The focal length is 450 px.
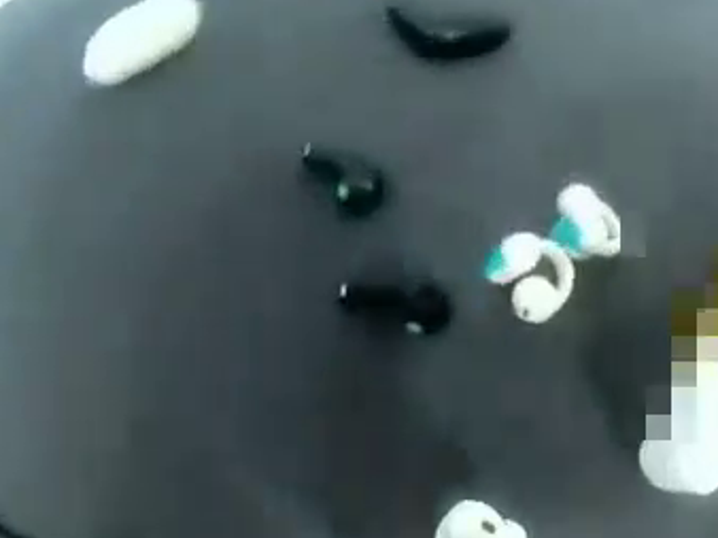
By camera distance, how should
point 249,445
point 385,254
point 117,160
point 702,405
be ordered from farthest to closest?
1. point 117,160
2. point 385,254
3. point 249,445
4. point 702,405

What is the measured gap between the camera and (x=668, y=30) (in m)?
0.209

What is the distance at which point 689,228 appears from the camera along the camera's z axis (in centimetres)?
14.7

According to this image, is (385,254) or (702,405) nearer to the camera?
(702,405)

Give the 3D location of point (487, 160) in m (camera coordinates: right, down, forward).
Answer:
(0.045, -0.041, 0.158)

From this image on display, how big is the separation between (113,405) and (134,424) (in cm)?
1.1

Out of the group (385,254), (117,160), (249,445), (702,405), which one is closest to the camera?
(702,405)

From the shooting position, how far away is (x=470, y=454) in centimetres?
11.7

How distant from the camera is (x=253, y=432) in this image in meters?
0.123

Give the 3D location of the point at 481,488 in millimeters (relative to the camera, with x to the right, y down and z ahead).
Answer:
(34, 62, 113)

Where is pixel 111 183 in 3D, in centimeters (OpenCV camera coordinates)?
(-10.3, -3.9, 16.4)

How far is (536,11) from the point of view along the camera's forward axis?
20.4 cm

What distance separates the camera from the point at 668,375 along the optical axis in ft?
0.404

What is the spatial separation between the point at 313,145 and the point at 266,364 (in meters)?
0.081

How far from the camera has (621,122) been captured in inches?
6.66

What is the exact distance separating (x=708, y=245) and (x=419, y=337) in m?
0.128

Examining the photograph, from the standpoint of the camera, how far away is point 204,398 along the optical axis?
12.7cm

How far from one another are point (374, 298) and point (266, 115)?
3.64 inches

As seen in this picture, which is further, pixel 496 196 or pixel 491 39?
pixel 491 39

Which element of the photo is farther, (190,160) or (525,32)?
(525,32)

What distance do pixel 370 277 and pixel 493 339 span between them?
1.67 inches

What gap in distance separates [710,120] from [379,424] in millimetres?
224

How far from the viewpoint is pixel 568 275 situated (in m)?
0.132
